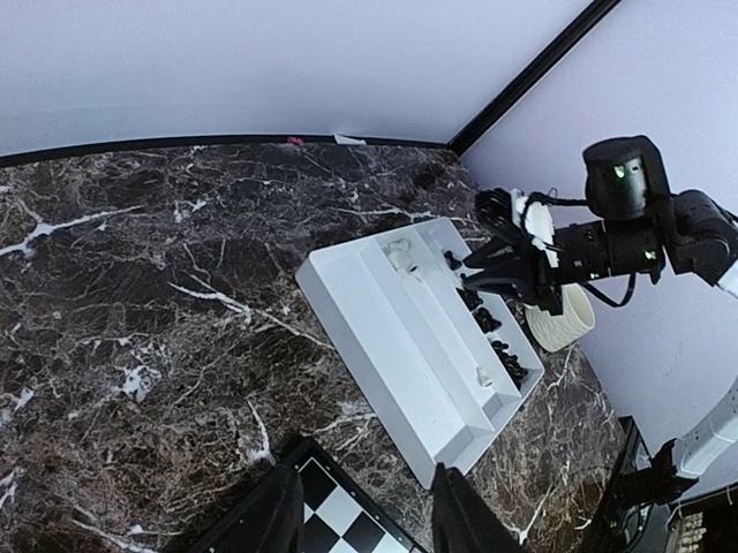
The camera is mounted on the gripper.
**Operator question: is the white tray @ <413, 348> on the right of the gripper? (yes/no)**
Yes.

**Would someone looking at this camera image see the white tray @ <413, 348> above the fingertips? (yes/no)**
Yes.

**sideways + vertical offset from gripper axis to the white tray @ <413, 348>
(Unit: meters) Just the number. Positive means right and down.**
0.056, 0.161

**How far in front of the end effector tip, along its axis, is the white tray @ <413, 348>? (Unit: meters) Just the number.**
0.303

